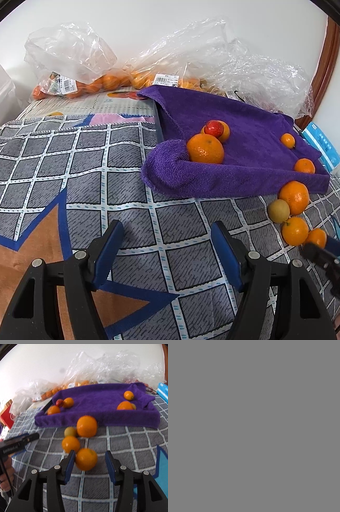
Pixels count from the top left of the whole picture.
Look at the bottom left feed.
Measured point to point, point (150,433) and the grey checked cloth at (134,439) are 1.7 inches apart.
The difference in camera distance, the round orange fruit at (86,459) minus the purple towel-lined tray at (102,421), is -2.6 inches.
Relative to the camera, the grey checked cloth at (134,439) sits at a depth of 5.0 inches.
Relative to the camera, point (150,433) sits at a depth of 4.9 inches.
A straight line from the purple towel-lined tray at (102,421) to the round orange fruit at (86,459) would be 3.6 inches long.
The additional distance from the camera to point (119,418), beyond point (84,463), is 2.0 inches.
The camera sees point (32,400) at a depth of 17.5 inches.
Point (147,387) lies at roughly 9.8 inches from the camera.
